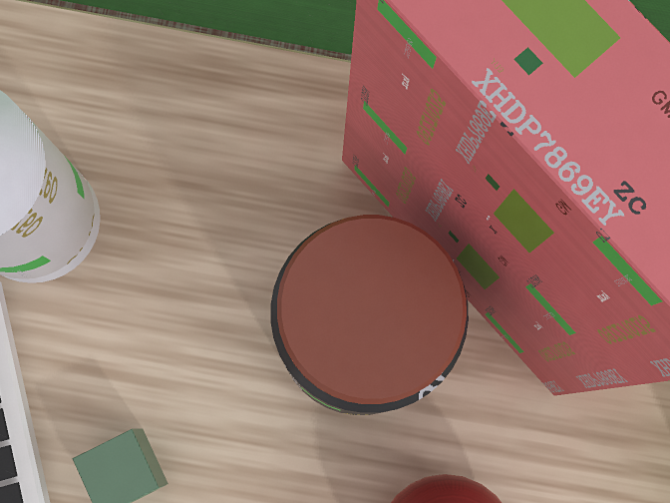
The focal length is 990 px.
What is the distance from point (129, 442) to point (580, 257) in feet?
0.844

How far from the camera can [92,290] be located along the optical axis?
537 millimetres

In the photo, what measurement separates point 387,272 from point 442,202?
4.3 cm

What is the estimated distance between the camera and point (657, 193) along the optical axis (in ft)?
1.018

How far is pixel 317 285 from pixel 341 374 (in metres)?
0.039

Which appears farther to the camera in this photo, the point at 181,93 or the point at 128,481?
the point at 181,93

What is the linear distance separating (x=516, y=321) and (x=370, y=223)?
0.103 metres

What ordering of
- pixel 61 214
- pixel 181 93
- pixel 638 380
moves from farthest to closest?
pixel 181 93
pixel 61 214
pixel 638 380

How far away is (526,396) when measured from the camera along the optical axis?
53.1cm

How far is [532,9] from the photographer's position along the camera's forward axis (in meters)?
0.320

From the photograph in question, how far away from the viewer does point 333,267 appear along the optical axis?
1.388 ft

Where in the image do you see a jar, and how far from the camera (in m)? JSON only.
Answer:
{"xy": [369, 314], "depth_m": 0.420}

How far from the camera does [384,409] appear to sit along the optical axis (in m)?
0.432

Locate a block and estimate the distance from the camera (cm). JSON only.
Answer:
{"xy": [121, 469], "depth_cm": 49.0}

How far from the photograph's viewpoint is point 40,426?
524mm

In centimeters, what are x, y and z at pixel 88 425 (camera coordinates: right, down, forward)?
(-12.9, 9.1, 52.5)

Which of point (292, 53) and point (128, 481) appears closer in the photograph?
point (128, 481)

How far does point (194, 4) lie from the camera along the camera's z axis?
4.356 ft

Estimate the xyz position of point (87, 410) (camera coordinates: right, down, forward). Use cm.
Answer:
(-13.0, 8.4, 52.6)
